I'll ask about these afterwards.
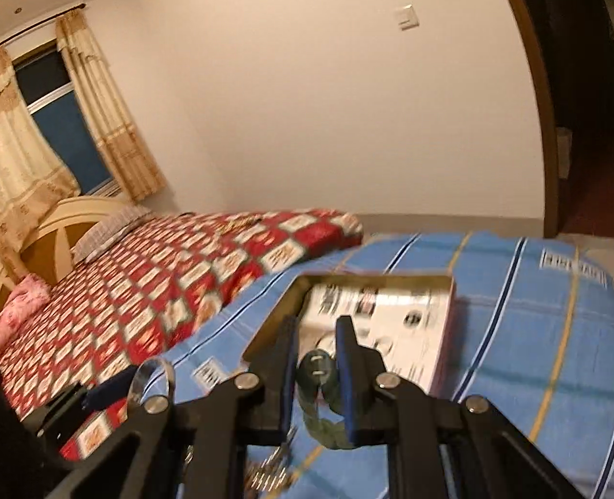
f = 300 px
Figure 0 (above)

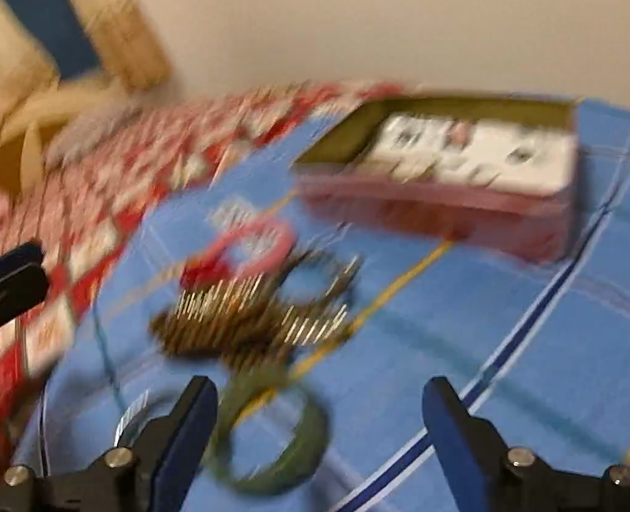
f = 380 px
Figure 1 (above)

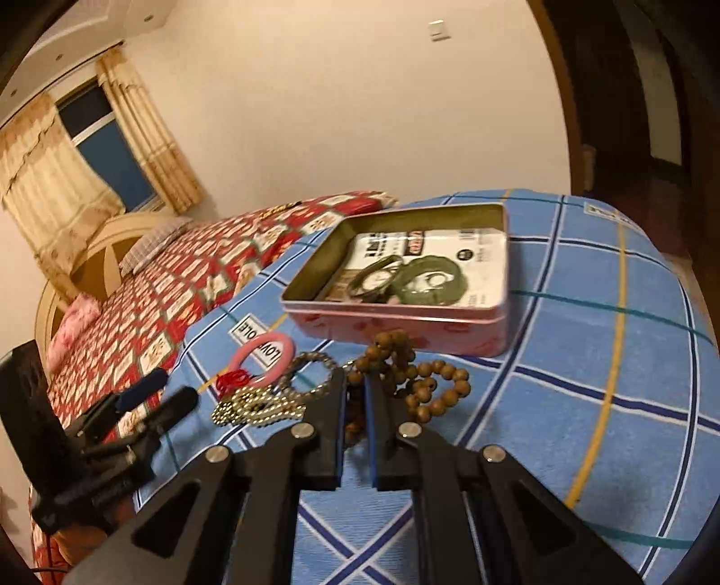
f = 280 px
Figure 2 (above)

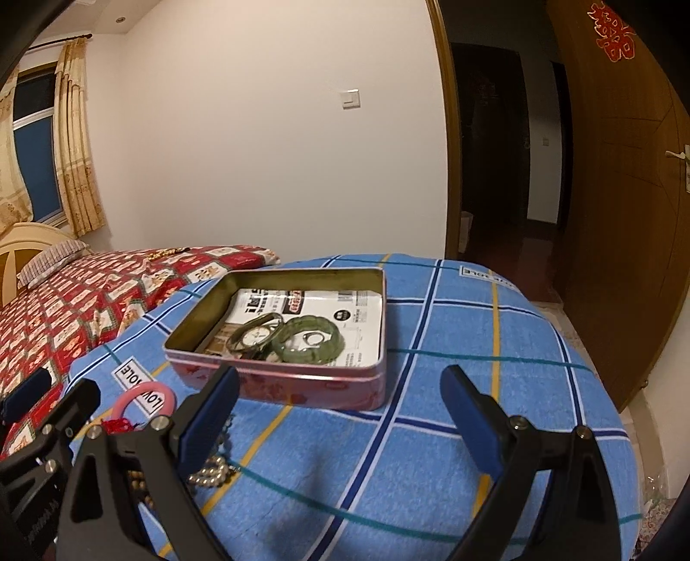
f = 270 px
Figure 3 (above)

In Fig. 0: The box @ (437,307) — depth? 29.4cm
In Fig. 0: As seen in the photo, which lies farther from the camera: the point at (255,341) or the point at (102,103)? the point at (102,103)
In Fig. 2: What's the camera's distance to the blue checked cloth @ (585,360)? 13.3cm
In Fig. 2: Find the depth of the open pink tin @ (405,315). 18.8cm
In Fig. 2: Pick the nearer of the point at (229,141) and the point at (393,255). the point at (393,255)
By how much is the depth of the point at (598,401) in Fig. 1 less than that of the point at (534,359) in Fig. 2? 4.0cm
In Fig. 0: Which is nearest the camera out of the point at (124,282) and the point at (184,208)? the point at (124,282)
